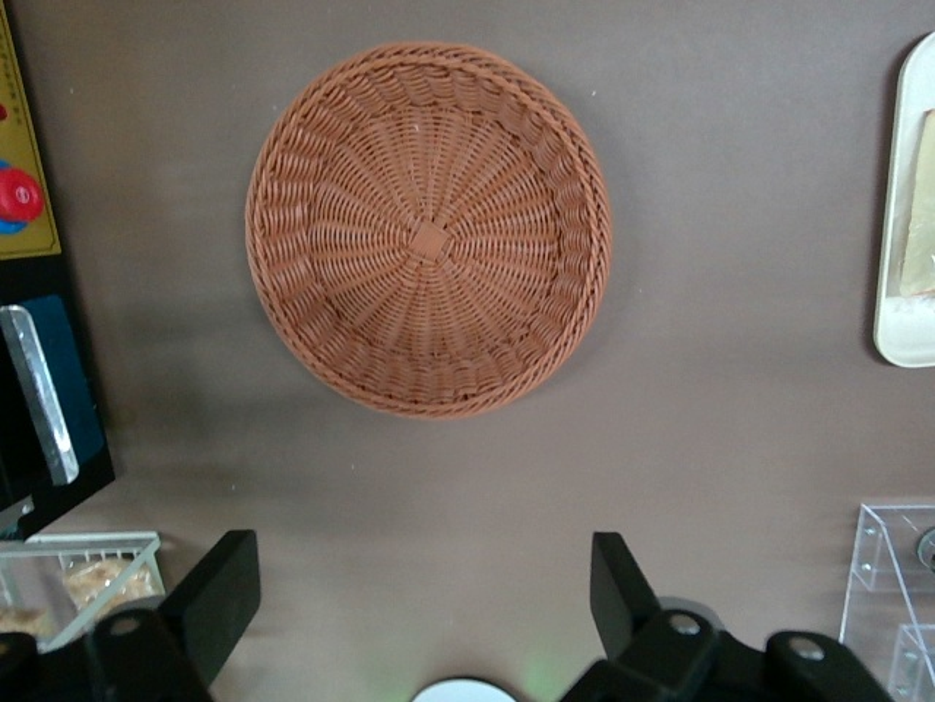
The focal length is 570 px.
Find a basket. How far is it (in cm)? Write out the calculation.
Location: (430, 211)
Edge pixels: (428, 44), (428, 417)
Apparent size = 417 - 44 = 373 px
True size ≈ 29.0 cm
Distance from the camera = focal length · true size / apparent size = 570 · 29.0 / 373 = 44.3 cm
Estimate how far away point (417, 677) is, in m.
0.66
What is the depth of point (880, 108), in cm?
43.9
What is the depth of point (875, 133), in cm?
44.4
